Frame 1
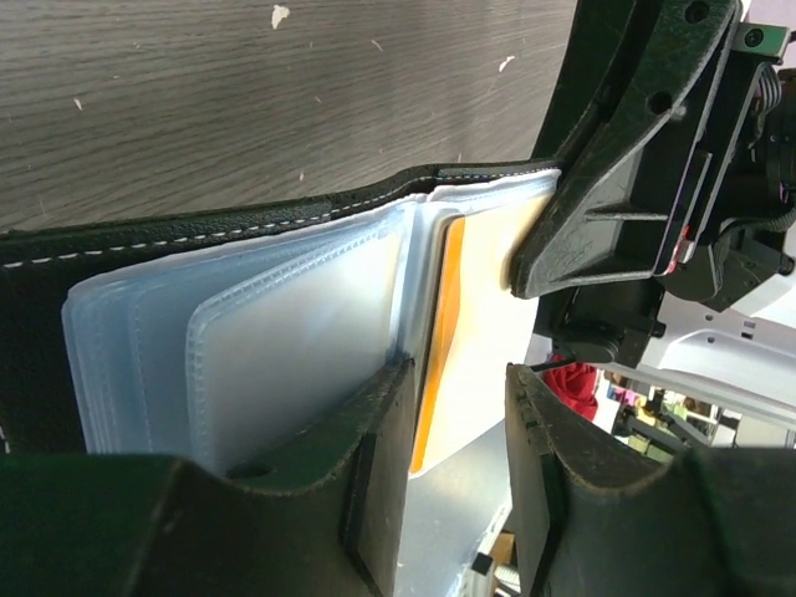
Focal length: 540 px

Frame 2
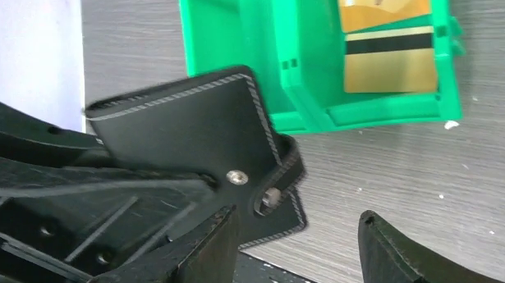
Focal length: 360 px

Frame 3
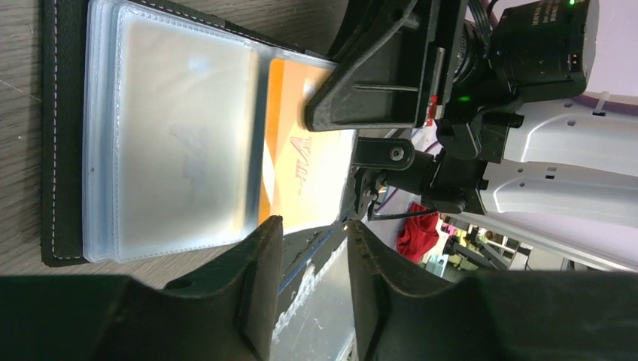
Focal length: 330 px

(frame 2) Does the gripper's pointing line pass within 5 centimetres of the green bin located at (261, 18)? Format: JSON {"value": false}
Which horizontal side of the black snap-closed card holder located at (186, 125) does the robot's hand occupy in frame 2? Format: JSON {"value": "right"}
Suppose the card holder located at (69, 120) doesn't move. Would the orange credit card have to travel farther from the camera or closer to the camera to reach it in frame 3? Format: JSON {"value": "closer"}
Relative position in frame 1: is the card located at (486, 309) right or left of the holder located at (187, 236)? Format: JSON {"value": "right"}
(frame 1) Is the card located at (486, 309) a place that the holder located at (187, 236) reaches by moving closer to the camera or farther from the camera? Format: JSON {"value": "farther"}
